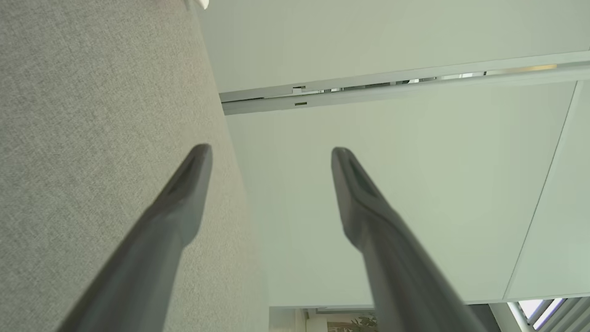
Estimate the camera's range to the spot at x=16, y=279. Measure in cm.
I'd say 13.5 cm.

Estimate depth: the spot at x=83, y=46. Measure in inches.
It's roughly 6.7 in from the lens.

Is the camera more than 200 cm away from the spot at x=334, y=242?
No.

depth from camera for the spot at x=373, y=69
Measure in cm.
That's 80.4 cm.

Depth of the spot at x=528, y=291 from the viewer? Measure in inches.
About 50.7 in from the camera.

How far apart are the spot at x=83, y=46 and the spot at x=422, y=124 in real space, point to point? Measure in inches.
The distance is about 34.4 in.

